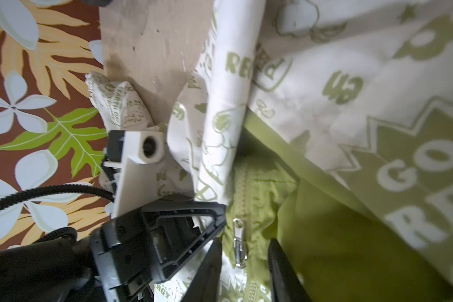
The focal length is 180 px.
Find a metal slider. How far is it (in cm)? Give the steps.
Location: (239, 243)
Opposite edges: (237, 218), (242, 268)
Size in the image = √((242 - 237)² + (268 - 218)²) = 50 px
Physical size ≈ 3.5 cm
Depth = focal length · physical size / size in the image = 180 · 3.5 / 50 = 12.6 cm
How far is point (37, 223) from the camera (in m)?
0.524
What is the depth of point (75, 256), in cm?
17.8
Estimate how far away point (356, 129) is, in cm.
7.0
